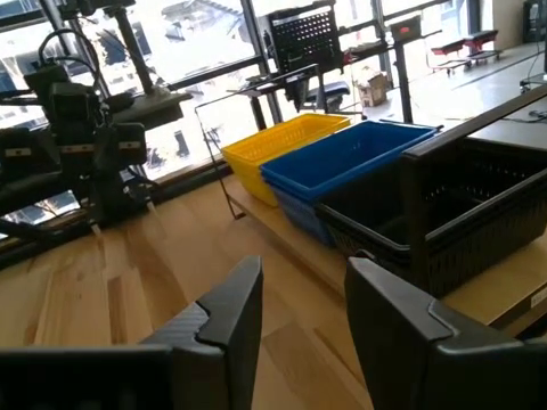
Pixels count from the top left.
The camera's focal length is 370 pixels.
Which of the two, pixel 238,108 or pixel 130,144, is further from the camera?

pixel 238,108

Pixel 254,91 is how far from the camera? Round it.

about 272 centimetres

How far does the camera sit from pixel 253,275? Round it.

about 9 centimetres

